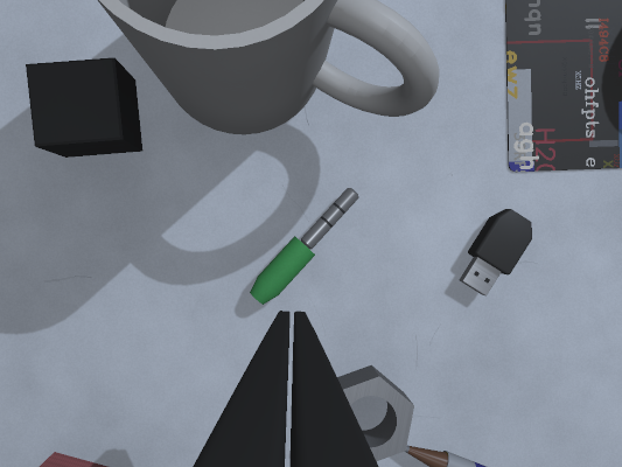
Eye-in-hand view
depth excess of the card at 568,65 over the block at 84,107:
3.9cm
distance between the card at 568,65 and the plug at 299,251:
13.9cm
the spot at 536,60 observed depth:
21.3cm
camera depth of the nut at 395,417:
19.6cm
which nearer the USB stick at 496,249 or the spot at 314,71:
the spot at 314,71
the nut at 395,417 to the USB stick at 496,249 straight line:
8.0cm
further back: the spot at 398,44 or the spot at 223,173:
the spot at 223,173
